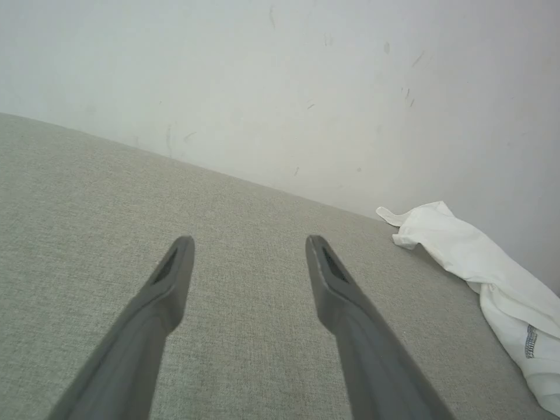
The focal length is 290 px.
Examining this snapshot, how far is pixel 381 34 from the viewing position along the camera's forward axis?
18.66 inches

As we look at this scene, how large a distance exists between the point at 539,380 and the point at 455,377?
0.100 m

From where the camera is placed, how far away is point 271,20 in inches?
17.53

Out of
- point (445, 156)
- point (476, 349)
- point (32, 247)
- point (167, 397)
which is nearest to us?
point (167, 397)

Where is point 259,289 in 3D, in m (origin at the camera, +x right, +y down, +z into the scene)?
(-0.017, 0.066, 0.240)

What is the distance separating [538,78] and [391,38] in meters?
0.308

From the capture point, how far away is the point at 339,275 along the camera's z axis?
8.8 cm

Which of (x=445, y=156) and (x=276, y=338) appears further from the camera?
(x=445, y=156)

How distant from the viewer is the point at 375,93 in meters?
0.525

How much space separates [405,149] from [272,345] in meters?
0.516

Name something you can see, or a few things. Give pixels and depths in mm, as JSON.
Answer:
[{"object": "pale wall", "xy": [262, 88], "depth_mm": 500}]

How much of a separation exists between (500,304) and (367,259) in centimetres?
15.4

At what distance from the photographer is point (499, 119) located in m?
0.578

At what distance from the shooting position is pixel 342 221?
42.1 centimetres

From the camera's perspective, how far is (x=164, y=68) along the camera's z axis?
46.4cm

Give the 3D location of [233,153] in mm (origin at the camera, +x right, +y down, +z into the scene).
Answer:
(-92, -112, 560)

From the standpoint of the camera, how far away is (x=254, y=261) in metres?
0.266

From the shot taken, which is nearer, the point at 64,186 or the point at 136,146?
the point at 64,186
